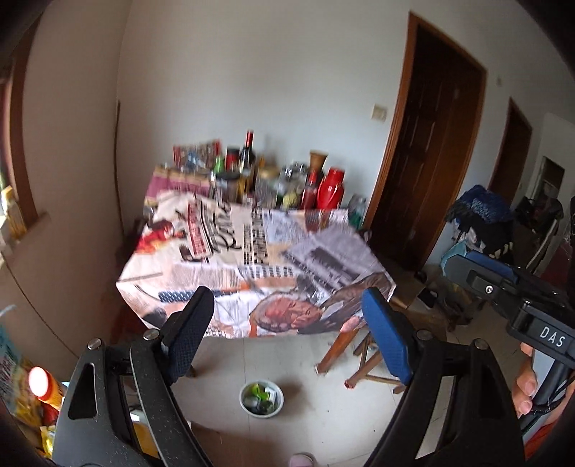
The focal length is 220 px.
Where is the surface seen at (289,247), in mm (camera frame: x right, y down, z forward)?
(7, 51, 697)

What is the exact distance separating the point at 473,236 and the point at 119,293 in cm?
241.7

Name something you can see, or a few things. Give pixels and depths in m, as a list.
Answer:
- wooden stool (363, 369): 0.821 m
- small white bin (261, 393): 0.776 m
- newspaper-print cloth (251, 252): 0.650 m
- dark door (430, 161): 1.606 m

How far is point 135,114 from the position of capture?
821mm

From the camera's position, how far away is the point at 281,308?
1.802 feet

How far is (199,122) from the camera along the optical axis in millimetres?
940

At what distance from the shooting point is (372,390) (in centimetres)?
91.3

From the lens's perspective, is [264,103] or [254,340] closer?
[264,103]

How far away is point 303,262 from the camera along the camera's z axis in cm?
64.8

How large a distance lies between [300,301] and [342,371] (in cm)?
81.3

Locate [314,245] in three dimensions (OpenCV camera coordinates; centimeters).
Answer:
(9.1, 4.7, 72.6)

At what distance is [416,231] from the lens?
1863mm

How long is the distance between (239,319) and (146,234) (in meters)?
0.40

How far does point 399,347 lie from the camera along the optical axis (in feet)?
0.21

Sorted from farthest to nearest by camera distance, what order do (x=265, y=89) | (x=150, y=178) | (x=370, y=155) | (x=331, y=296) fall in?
(x=370, y=155) → (x=150, y=178) → (x=265, y=89) → (x=331, y=296)

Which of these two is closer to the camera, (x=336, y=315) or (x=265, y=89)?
(x=336, y=315)

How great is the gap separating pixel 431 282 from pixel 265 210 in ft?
5.52

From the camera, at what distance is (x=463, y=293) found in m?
1.32
